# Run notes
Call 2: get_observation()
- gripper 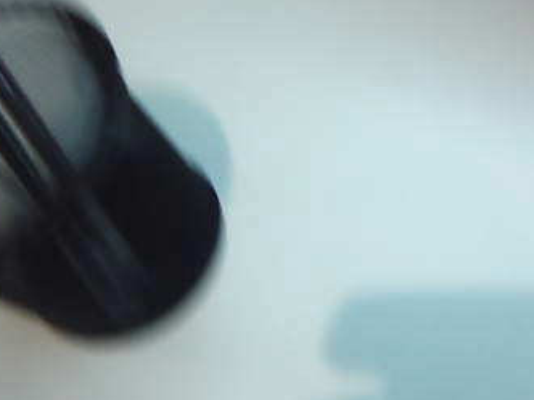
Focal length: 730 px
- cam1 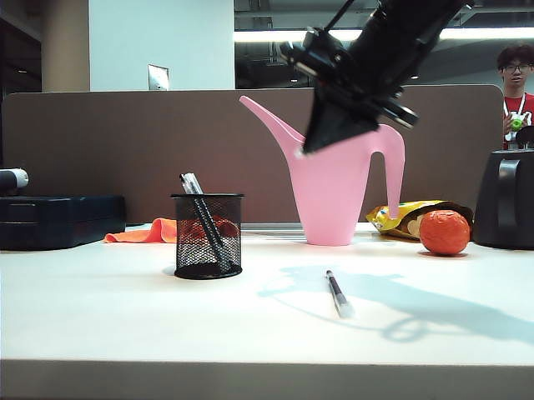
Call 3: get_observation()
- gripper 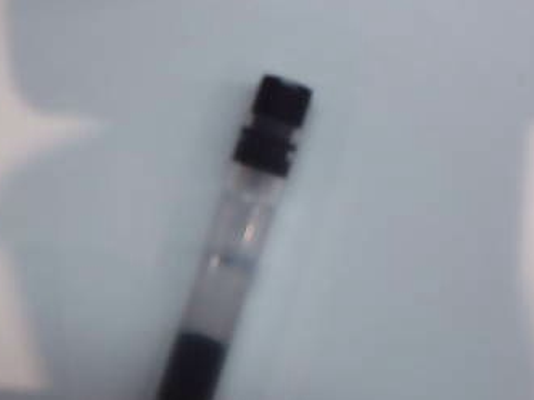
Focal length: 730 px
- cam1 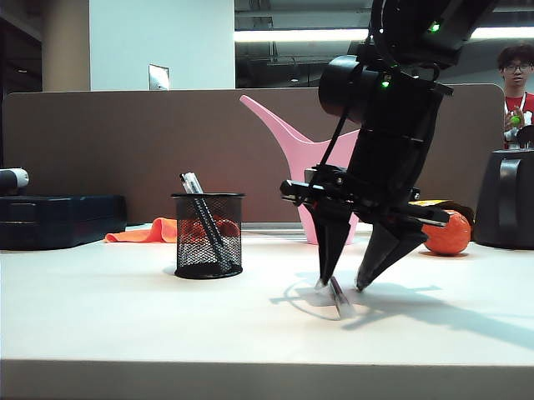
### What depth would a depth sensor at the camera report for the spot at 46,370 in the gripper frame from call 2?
Around 27.0 centimeters.

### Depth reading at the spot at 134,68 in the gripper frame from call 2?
Around 32.3 centimeters.

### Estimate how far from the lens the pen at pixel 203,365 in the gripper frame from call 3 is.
Around 9.9 centimeters.

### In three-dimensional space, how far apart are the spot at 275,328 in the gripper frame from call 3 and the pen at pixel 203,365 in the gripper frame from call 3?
Around 1.1 centimeters.

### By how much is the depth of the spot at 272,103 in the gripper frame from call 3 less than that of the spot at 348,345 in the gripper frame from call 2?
14.6 centimeters.

